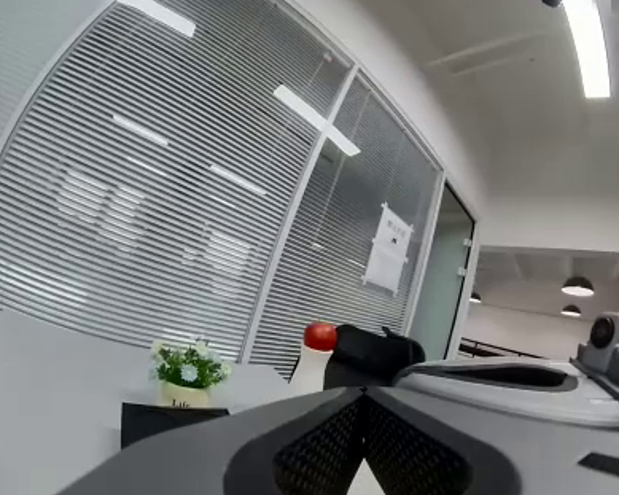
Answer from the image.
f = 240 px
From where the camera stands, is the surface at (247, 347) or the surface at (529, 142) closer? surface at (247, 347)
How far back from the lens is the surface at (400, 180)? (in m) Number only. 1.52
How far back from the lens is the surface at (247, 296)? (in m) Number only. 1.00
